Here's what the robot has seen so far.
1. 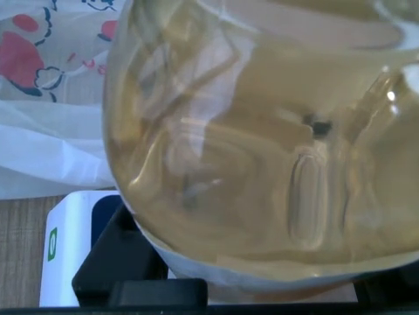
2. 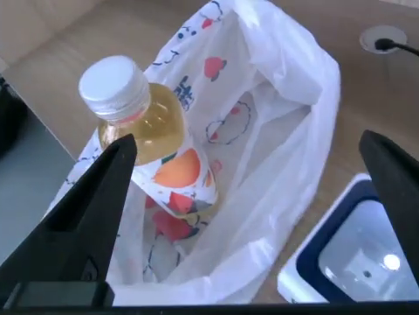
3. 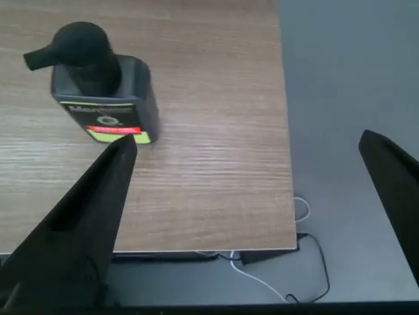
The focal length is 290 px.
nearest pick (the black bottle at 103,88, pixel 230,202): The black bottle at 103,88
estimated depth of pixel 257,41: 13.7 inches
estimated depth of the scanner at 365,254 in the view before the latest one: 7.3 inches
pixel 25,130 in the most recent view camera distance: 11.2 inches
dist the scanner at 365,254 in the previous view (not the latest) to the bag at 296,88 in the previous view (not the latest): 8.0 inches
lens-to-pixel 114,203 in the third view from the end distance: 6.4 inches
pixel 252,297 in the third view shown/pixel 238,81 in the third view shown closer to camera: Pixel 238,81 in the third view shown
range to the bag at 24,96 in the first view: 8.6 inches
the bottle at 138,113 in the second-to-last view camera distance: 7.1 inches
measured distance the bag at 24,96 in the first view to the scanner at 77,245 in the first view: 5.3 inches
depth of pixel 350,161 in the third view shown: 42.0 inches
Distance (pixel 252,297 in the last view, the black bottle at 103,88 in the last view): 33.8 inches
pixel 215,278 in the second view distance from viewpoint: 8.5 inches
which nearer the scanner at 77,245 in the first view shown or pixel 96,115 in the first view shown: The scanner at 77,245 in the first view shown
